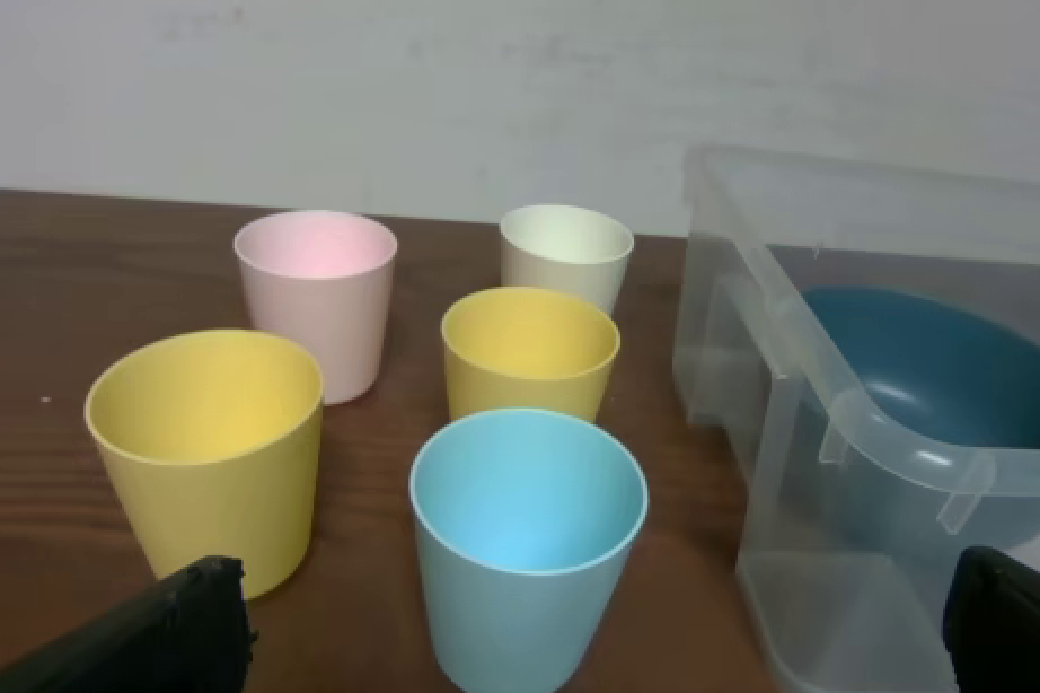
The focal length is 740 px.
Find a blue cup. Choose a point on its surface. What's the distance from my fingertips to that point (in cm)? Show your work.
Where the fingertips would meet: pixel (575, 590), depth ≈ 9.5 cm
Blue cup: pixel (529, 486), depth ≈ 27.7 cm
Ahead = object depth − fingertip depth = 27.7 − 9.5 = 18.2 cm
Right of the fingertips ≈ -1.9 cm
Down from the fingertips ≈ 2.5 cm
Total distance = √(ahead² + right² + down²) = √(18.2² + (-1.9)² + 2.5²) = 18.5 cm
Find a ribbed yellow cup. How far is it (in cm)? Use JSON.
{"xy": [204, 407], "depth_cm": 29.2}
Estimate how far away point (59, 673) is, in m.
0.064
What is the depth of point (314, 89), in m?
0.539
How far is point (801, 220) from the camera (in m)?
0.431
